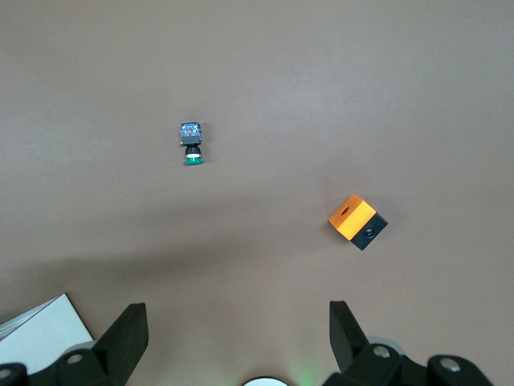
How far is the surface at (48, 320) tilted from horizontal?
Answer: approx. 89°
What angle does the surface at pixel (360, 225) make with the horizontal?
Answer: approx. 1°
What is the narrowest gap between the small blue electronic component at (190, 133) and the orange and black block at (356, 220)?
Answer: approx. 0.27 m
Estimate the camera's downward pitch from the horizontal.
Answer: approx. 80°
